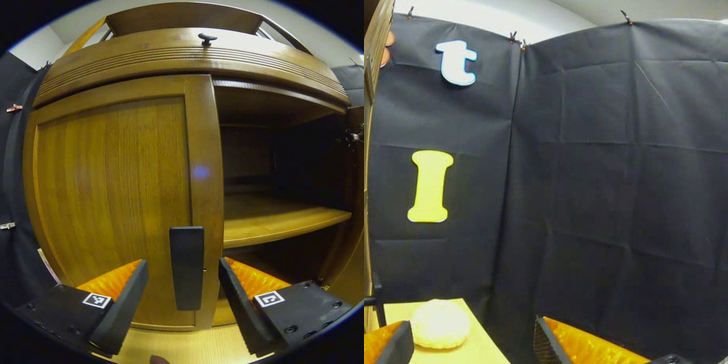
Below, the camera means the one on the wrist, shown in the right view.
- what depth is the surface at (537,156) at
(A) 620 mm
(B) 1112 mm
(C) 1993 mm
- (B)
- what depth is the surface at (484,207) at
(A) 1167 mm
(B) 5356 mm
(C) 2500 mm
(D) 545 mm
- (A)
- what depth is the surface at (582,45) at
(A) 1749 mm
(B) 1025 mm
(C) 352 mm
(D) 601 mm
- (B)
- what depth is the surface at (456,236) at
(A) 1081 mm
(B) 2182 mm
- (A)
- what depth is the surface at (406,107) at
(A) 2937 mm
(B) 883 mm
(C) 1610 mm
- (B)
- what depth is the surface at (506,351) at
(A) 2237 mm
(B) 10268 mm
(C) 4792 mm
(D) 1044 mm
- (D)
